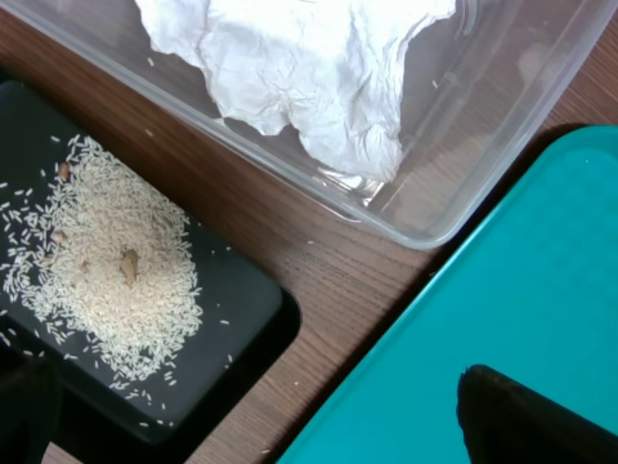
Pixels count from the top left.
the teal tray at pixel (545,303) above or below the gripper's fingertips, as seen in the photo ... Above.
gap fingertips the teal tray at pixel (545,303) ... 300 millimetres.
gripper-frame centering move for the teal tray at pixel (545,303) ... 210 millimetres right; 109 millimetres down.
